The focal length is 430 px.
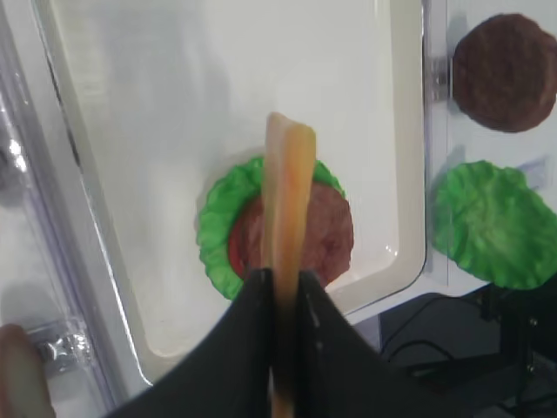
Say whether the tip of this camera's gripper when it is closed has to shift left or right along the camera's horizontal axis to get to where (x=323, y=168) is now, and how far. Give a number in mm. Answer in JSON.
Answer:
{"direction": "right", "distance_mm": 31}

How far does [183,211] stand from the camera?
0.972 feet

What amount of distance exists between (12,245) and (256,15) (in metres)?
0.210

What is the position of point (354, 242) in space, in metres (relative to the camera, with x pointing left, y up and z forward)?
(-0.066, -0.046, 0.374)

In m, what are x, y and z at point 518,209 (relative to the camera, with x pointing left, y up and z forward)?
(-0.195, -0.016, 0.351)

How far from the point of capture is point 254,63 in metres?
0.294

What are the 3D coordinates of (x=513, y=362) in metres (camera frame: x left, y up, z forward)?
(-0.293, -0.216, 0.537)

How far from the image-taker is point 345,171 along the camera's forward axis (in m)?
0.348

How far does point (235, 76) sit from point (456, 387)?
1.474 ft

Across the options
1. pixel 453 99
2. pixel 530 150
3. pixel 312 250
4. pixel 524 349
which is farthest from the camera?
pixel 524 349

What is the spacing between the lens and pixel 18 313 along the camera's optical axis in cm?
26.8

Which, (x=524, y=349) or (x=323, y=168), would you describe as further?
(x=524, y=349)

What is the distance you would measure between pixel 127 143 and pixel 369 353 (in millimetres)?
231

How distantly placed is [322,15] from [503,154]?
0.249m

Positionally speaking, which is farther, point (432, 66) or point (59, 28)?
point (432, 66)

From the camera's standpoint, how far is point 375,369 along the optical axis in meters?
0.072

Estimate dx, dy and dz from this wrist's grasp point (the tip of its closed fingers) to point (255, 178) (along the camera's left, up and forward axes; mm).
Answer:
(17, 35, 169)

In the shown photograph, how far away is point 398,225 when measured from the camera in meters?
0.389

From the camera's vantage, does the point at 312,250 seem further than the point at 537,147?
No

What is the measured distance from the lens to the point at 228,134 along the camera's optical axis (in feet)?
0.976

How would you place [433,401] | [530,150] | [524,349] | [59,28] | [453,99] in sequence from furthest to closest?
[524,349], [530,150], [453,99], [59,28], [433,401]

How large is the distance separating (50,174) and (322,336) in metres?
0.226

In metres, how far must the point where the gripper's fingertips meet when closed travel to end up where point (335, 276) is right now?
0.200

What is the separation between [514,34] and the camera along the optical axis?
308 millimetres

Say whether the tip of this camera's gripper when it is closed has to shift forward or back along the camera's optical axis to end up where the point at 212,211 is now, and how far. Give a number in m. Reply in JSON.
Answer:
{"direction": "forward", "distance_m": 0.162}

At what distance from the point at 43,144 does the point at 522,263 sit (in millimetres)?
369

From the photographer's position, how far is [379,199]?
1.224 ft
